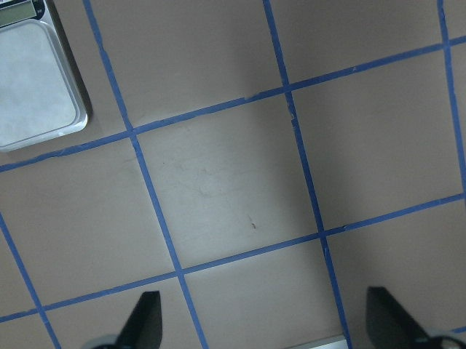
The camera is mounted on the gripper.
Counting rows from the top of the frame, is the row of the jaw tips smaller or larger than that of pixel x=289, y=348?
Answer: smaller
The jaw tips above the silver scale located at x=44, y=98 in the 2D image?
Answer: no
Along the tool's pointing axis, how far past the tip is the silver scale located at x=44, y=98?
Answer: approximately 0.315 metres
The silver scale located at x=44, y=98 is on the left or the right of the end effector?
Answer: left
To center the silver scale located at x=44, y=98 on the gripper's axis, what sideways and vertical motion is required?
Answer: 0.275 metres to the left and 0.128 metres up
